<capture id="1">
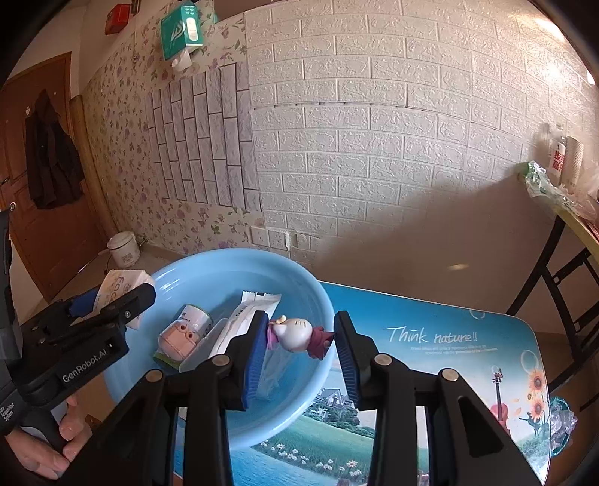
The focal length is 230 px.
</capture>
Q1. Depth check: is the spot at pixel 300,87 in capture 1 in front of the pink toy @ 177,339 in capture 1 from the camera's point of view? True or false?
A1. False

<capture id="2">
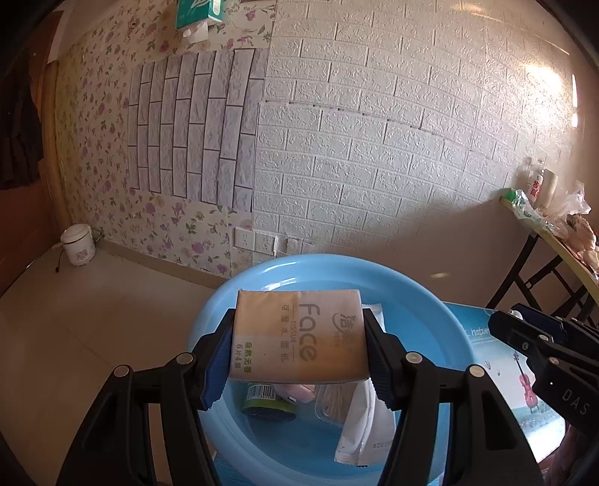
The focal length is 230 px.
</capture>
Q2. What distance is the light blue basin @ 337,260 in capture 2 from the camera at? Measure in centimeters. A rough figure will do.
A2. 27

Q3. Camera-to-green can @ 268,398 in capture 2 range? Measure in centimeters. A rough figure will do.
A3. 16

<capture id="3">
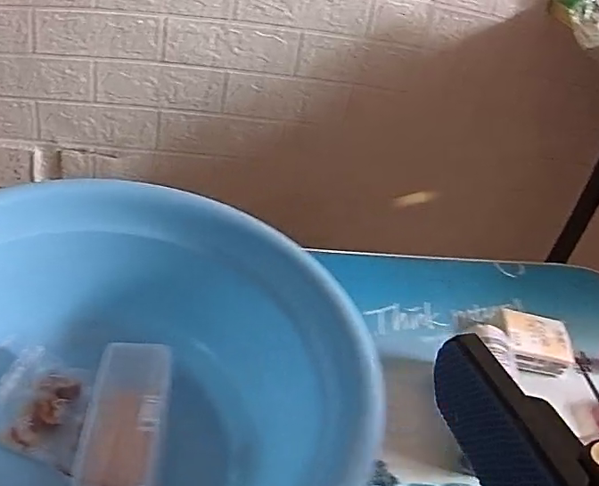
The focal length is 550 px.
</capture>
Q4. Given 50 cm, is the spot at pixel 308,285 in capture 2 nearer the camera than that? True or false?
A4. True

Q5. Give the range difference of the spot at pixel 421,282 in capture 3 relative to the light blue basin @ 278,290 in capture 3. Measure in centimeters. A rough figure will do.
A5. 16

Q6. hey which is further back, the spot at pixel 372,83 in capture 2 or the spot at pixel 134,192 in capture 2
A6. spot at pixel 134,192 in capture 2

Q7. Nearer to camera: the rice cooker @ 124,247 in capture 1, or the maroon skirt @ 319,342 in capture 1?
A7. maroon skirt

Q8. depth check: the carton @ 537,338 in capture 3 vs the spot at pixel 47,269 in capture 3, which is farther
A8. carton @ 537,338 in capture 3

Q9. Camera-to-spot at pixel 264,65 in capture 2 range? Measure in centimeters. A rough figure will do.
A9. 53

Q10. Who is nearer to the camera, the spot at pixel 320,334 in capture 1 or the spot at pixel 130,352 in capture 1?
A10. spot at pixel 320,334 in capture 1

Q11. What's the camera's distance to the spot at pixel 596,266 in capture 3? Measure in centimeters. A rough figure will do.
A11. 118

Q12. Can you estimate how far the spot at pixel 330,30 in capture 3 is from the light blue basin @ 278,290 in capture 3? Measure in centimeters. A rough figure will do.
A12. 57

